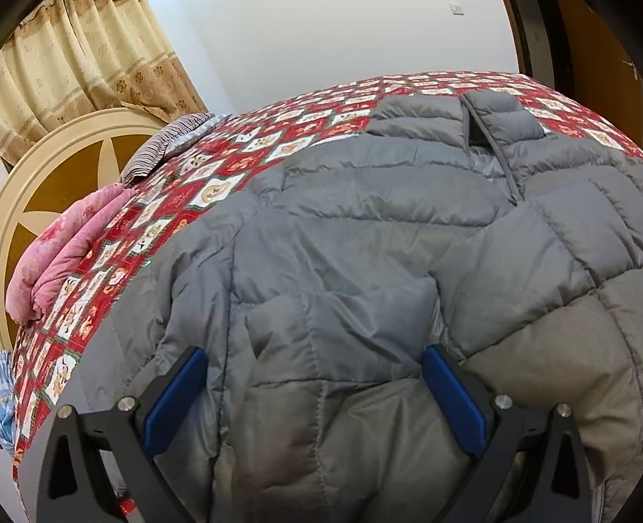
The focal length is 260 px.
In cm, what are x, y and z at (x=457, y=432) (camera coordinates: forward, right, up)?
(6.0, 4.4, -5.3)

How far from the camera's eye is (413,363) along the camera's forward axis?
0.307 ft

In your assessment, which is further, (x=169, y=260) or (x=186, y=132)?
(x=186, y=132)

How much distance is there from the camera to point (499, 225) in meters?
0.11

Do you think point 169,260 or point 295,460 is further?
point 169,260

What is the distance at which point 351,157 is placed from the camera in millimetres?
205

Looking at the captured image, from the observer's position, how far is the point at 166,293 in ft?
0.43

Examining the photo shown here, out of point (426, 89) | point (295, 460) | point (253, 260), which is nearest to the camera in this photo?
point (295, 460)

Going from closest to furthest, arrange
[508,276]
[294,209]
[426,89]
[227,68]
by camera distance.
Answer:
[508,276] → [294,209] → [426,89] → [227,68]

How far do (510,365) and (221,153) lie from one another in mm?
640

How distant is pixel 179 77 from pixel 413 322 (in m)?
2.02

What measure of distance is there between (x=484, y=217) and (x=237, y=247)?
5.76 inches

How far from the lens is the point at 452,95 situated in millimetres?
426

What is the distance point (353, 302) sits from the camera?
96 millimetres

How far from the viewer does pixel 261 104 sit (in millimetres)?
1932

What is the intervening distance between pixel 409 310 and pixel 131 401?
108mm

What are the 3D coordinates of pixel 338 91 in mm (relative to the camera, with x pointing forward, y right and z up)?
(807, 70, 636)

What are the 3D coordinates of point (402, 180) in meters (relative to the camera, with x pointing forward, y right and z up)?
(0.162, 0.055, 0.054)

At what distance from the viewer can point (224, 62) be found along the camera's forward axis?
1.64m

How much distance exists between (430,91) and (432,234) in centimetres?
58.6

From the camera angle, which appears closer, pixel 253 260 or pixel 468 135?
pixel 253 260

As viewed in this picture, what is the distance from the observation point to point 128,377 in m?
0.12

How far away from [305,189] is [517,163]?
18.3 centimetres
